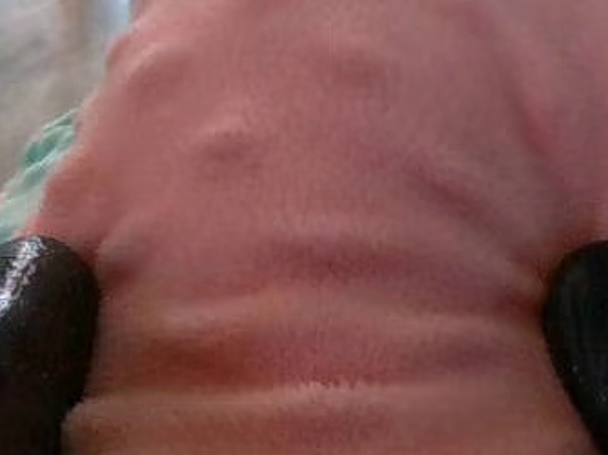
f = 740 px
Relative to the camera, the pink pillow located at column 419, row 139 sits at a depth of 0.097 m.
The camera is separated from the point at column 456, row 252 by 0.089 m.
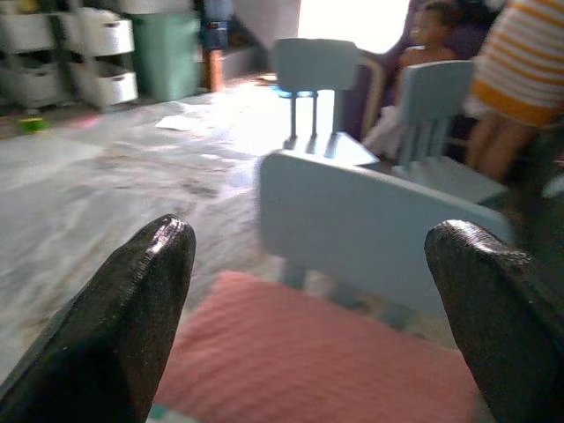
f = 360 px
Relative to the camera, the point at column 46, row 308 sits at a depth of 1.031 m.
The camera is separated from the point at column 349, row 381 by 0.449 m.
